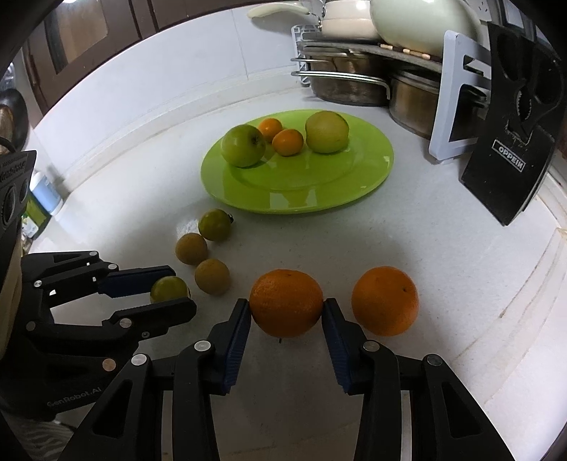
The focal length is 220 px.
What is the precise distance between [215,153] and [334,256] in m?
0.195

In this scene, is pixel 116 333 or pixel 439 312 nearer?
pixel 116 333

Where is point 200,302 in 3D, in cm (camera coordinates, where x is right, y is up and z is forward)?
(-6.3, -5.4, 15.4)

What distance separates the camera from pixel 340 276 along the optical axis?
0.151m

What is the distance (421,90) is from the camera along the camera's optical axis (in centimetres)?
21.1

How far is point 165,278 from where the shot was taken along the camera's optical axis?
130mm

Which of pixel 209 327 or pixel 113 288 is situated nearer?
pixel 113 288

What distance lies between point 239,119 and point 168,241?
0.932 ft

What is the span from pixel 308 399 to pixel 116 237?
27.3 centimetres

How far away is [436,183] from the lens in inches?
7.80

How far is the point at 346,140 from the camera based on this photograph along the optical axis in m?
0.223

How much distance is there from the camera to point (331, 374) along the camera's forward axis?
0.110 metres

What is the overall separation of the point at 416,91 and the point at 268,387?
14.28 inches

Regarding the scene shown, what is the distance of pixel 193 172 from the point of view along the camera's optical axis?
27.4cm

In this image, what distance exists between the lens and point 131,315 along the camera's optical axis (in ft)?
0.293

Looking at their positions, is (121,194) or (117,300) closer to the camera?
(117,300)

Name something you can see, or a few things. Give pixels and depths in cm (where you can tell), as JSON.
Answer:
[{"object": "dish rack", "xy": [451, 93]}, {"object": "large orange", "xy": [286, 303], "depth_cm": 10.3}, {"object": "black knife block", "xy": [509, 152]}, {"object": "small green fruit", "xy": [168, 287], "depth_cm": 12.5}, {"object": "green plate", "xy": [368, 177], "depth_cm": 18.8}]

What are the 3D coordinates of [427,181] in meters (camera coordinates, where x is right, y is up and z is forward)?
(0.157, 0.056, 0.202)
